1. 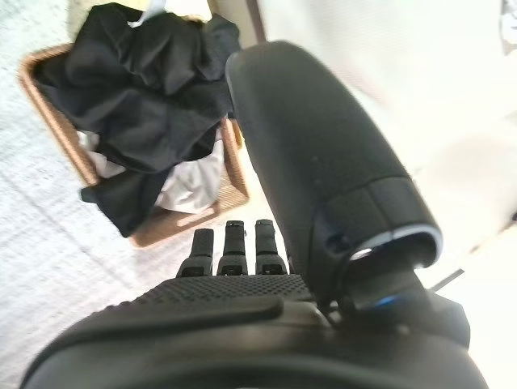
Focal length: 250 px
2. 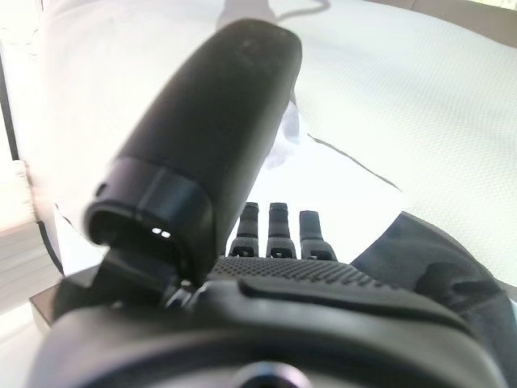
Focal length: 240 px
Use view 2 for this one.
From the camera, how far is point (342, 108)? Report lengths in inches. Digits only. 10.6
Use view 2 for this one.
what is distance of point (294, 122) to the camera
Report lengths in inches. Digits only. 11.2
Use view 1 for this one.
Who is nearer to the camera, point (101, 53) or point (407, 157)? point (101, 53)
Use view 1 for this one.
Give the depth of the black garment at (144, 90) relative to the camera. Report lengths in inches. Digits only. 17.7
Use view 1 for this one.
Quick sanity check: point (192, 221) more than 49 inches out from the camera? No
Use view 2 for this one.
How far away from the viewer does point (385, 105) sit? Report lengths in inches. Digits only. 10.0
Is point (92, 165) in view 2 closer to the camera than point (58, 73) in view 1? No
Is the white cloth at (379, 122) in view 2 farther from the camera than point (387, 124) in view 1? No
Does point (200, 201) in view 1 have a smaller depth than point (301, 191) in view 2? No
